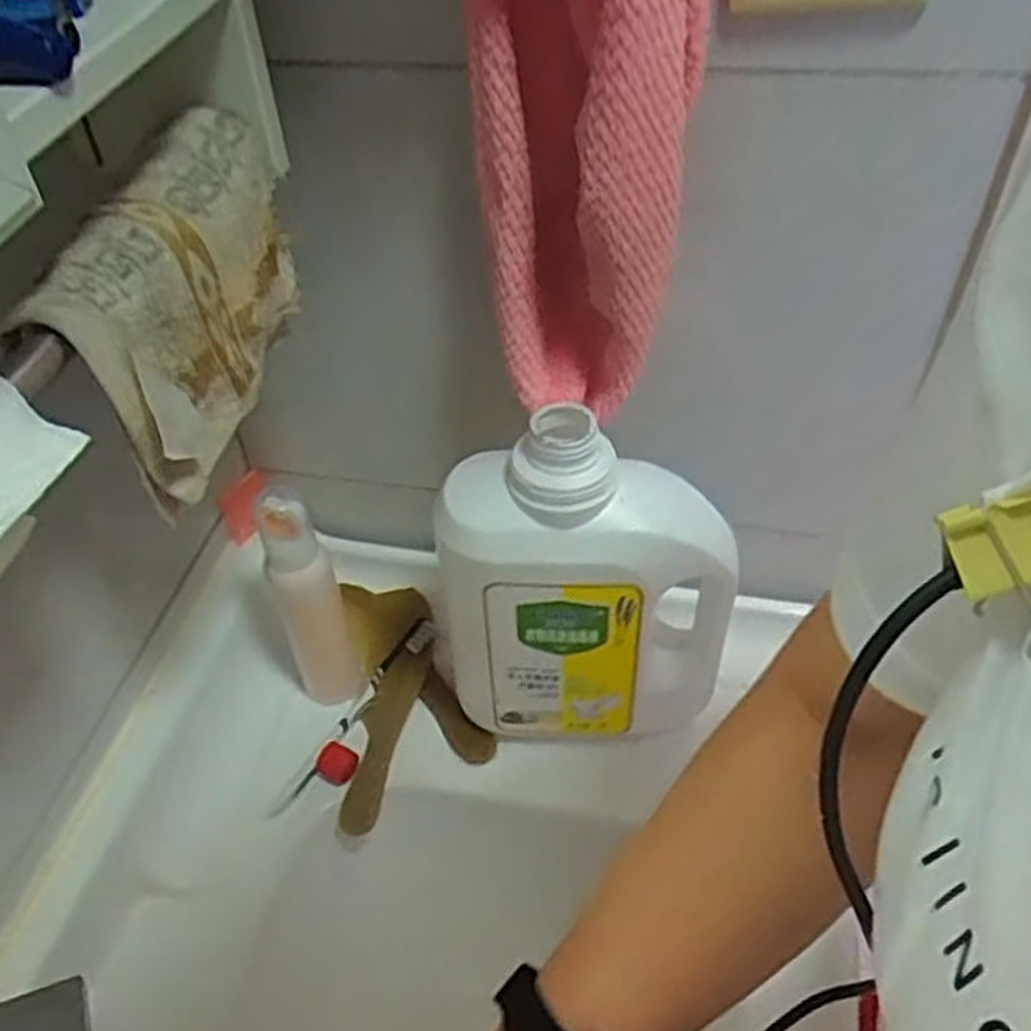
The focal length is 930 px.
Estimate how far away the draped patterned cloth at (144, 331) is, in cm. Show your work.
Endpoints: (209, 107), (170, 514)
Actual size ≈ 19.2 cm
Size in the image = √((209 - 170)² + (514 - 107)²) = 409 px
Depth = focal length · actual size / size in the image = 930 · 19.2 / 409 = 43.7 cm
